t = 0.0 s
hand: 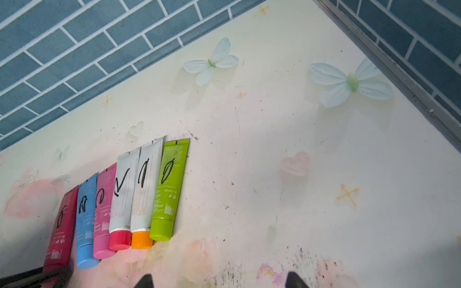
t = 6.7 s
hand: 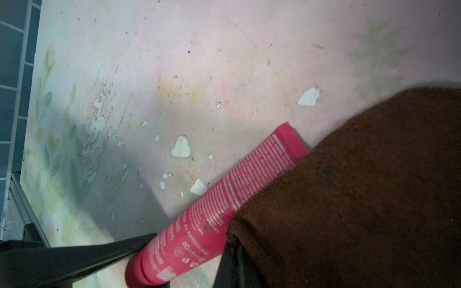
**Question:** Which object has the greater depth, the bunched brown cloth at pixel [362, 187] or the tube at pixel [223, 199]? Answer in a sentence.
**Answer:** Between the tube at pixel [223, 199] and the bunched brown cloth at pixel [362, 187], the one that lies farther from the camera is the tube.

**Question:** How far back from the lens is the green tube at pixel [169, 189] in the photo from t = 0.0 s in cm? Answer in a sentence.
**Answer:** The distance between the camera and the green tube at pixel [169, 189] in the photo from t = 0.0 s comes out to 29.4 centimeters.

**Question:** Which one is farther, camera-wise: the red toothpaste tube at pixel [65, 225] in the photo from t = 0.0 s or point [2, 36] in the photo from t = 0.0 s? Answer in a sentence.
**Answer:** Of the red toothpaste tube at pixel [65, 225] in the photo from t = 0.0 s and point [2, 36] in the photo from t = 0.0 s, the camera is farther from point [2, 36] in the photo from t = 0.0 s.

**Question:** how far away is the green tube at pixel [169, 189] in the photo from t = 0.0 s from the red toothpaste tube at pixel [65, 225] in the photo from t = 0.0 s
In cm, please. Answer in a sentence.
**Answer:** The distance separating the red toothpaste tube at pixel [65, 225] in the photo from t = 0.0 s and the green tube at pixel [169, 189] in the photo from t = 0.0 s is roughly 20.3 centimeters.

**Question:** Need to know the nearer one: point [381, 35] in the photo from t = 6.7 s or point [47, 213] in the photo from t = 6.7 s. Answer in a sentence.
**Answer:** Looking at point [381, 35] in the photo from t = 6.7 s and point [47, 213] in the photo from t = 6.7 s, the camera sits closer to point [381, 35] in the photo from t = 6.7 s.

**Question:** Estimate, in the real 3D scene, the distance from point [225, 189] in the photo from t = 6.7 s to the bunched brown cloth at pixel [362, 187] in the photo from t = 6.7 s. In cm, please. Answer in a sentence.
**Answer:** Taking depth into account, point [225, 189] in the photo from t = 6.7 s and the bunched brown cloth at pixel [362, 187] in the photo from t = 6.7 s are 6.6 centimeters apart.

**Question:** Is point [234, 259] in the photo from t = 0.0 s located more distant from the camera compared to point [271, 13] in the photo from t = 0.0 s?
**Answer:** No

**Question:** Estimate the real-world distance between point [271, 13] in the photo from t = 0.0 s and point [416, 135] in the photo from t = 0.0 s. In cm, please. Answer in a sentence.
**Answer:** In the real scene, point [271, 13] in the photo from t = 0.0 s and point [416, 135] in the photo from t = 0.0 s are separated by 32.4 centimeters, point to point.

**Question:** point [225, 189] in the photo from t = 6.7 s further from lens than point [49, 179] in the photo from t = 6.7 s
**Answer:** No

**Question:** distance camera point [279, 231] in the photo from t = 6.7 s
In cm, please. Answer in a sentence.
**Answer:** The distance between the camera and point [279, 231] in the photo from t = 6.7 s comes out to 7.8 centimeters.

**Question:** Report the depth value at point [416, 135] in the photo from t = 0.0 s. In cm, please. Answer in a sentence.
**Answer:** The estimated depth of point [416, 135] in the photo from t = 0.0 s from the camera is 27.0 centimeters.

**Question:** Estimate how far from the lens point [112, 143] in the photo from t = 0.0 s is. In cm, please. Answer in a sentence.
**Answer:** The distance between the lens and point [112, 143] in the photo from t = 0.0 s is 41.0 centimeters.

